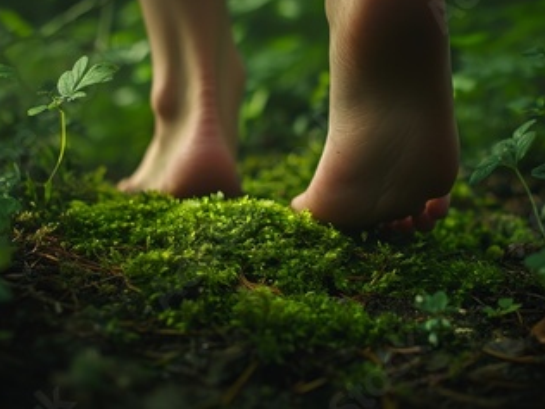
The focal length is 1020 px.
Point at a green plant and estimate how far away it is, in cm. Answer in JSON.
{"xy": [68, 95], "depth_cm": 91.2}
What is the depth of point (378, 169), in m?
0.926
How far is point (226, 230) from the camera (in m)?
0.949
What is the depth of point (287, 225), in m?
0.966
